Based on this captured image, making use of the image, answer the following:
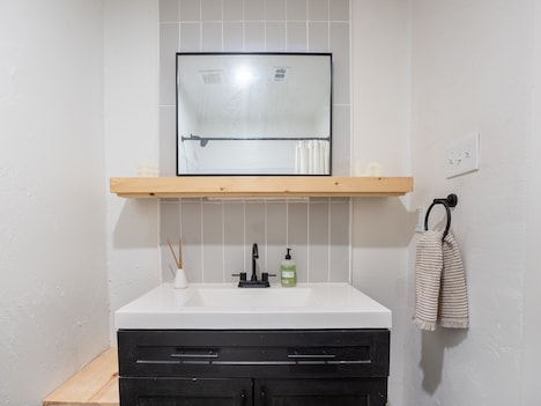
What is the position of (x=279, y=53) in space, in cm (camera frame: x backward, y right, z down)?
(-137, 4, -69)

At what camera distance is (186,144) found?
4.48 ft

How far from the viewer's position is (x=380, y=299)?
4.61ft

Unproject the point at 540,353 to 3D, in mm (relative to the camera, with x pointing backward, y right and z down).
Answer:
(-709, 641, 357)

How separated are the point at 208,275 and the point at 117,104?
92 centimetres

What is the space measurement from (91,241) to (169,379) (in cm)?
69

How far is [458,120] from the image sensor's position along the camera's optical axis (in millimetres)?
1026

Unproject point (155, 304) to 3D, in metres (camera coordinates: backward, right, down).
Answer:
(-1.05, -0.41, 0.36)

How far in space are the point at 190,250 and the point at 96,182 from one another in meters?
0.52

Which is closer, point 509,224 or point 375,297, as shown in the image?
point 509,224

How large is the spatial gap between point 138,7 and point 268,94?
2.45 ft

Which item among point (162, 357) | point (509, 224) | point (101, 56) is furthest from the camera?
point (101, 56)

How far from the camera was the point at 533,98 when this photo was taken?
2.36 ft

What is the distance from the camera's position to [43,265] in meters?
1.00

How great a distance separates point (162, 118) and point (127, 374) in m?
1.05

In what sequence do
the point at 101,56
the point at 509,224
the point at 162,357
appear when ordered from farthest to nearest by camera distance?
the point at 101,56 > the point at 162,357 > the point at 509,224

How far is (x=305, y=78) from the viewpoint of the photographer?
1373mm

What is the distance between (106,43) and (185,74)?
41 cm

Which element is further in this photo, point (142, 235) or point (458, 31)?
point (142, 235)

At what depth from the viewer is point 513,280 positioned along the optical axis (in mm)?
778

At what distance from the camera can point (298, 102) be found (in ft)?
4.49

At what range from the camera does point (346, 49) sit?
140 cm

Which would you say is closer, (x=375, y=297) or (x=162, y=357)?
(x=162, y=357)
